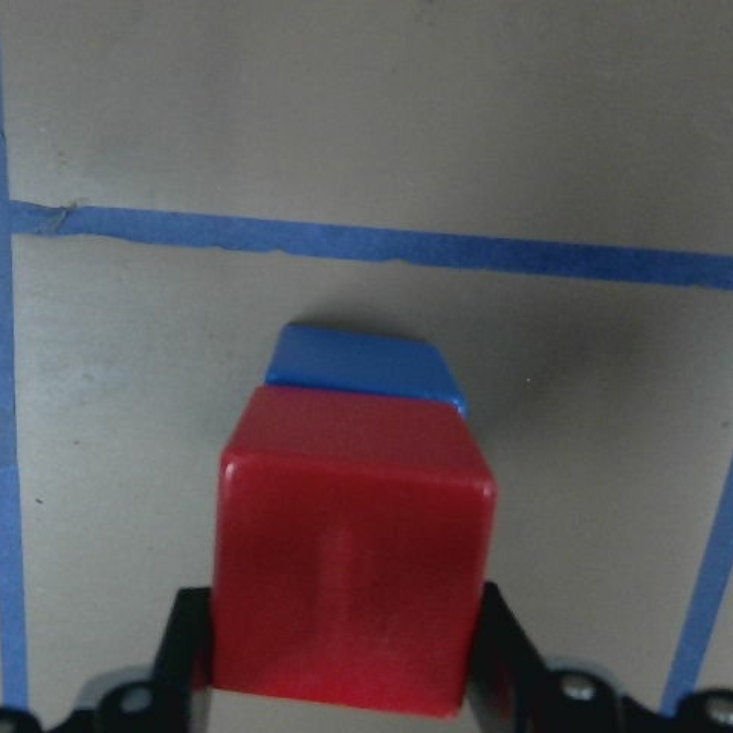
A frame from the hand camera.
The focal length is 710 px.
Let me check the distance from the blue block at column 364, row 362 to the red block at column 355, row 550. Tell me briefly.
Around 7.0 centimetres.
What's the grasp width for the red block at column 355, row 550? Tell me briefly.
That'd be about 4.9 centimetres.
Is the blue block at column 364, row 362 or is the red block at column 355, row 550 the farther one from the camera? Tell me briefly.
The blue block lies farther out.
